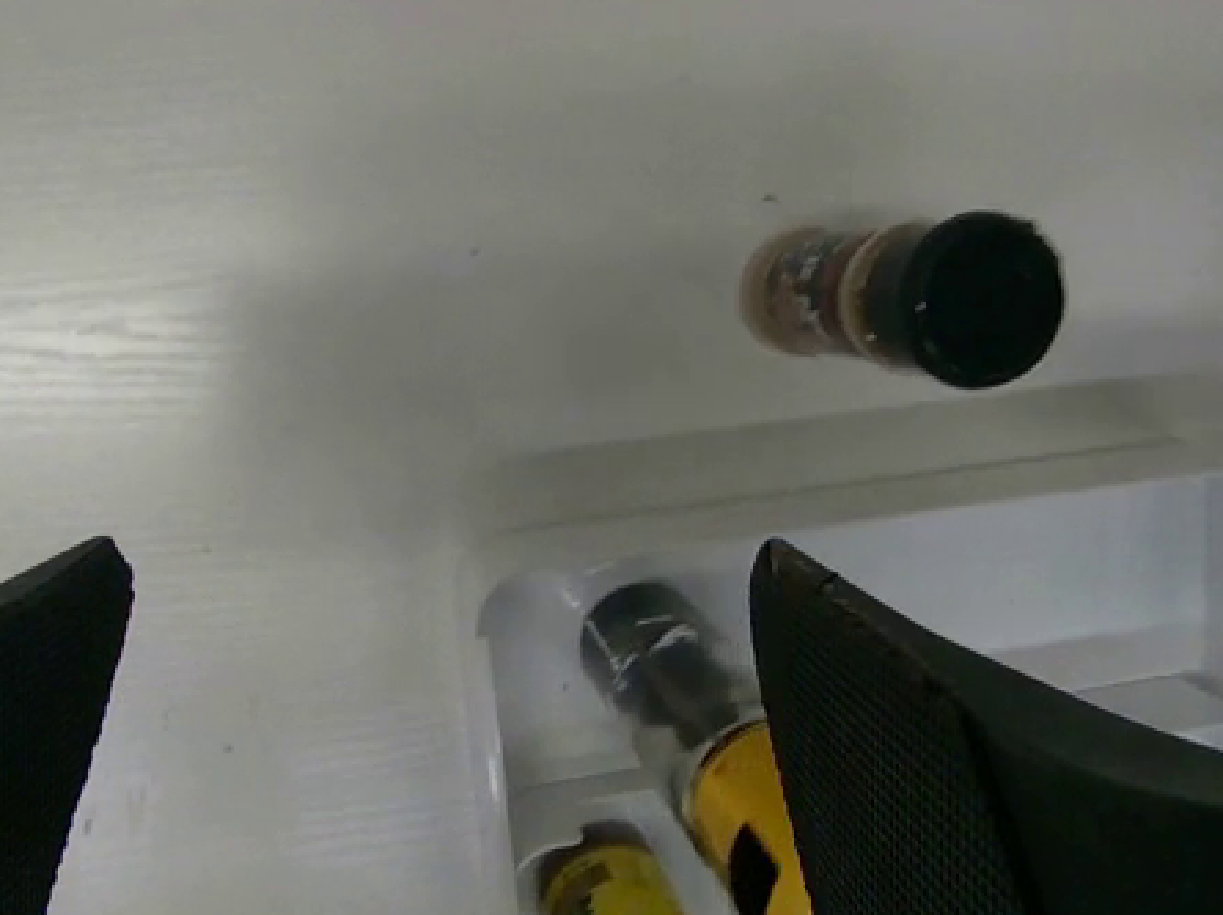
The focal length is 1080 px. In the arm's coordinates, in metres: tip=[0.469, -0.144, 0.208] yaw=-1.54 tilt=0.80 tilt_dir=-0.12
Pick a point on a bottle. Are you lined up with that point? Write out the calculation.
Bottle: pixel (955, 300)
Going straight down, the gripper lands at: (368, 432)
Error right in the picture ≈ 0.128 m
Error up in the picture ≈ 0.039 m
Picture right, in the arm's axes = (cos(yaw), sin(yaw)) = (cos(-1.54), sin(-1.54)) = (0.031, -1.000)
Picture up, in the arm's axes = (-sin(yaw), cos(yaw)) = (1.000, 0.031)
Move = error right * picture right + error up * picture up = 0.128 * (0.031, -1.000) + 0.039 * (1.000, 0.031) = (0.043, -0.127) m
Target = tip + move = (0.469, -0.144) + (0.043, -0.127) = (0.512, -0.271) m
Length of the move = sqrt(0.043^2 + (-0.127)^2) = 0.134 m
Lined up (within 0.02 m)? 0.134 >= 0.02, so no
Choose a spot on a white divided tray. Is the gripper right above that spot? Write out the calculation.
White divided tray: pixel (1095, 548)
Going straight down, the gripper lands at: (368, 432)
Error right in the picture ≈ 0.251 m
Error up in the picture ≈ -0.042 m
Picture right, in the arm's axes = (cos(yaw), sin(yaw)) = (cos(-1.54), sin(-1.54)) = (0.031, -1.000)
Picture up, in the arm's axes = (-sin(yaw), cos(yaw)) = (1.000, 0.031)
Move = error right * picture right + error up * picture up = 0.251 * (0.031, -1.000) + (-0.042) * (1.000, 0.031) = (-0.034, -0.252) m
Target = tip + move = (0.469, -0.144) + (-0.034, -0.252) = (0.435, -0.396) m
Length of the move = sqrt((-0.034)^2 + (-0.252)^2) = 0.254 m
Lined up (within 0.02 m)? 0.254 >= 0.02, so no
